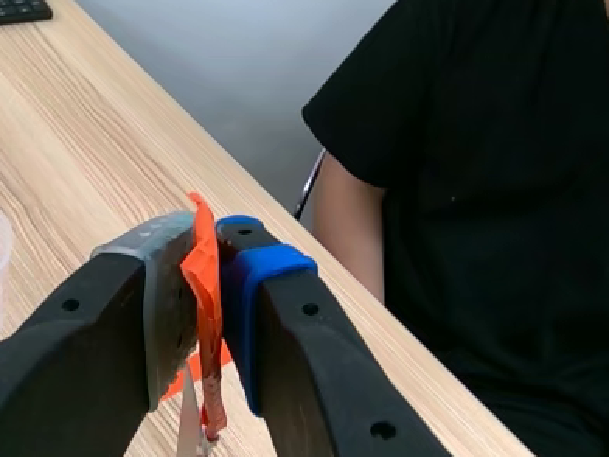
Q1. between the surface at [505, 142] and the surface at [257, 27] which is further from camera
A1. surface at [257, 27]

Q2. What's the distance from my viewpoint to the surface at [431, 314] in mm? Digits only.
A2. 690

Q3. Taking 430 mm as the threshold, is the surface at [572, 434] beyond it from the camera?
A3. Yes

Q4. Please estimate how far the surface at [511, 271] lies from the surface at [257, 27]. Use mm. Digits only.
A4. 501

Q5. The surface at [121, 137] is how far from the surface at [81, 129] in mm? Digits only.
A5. 41

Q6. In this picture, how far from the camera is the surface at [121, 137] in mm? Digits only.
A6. 614

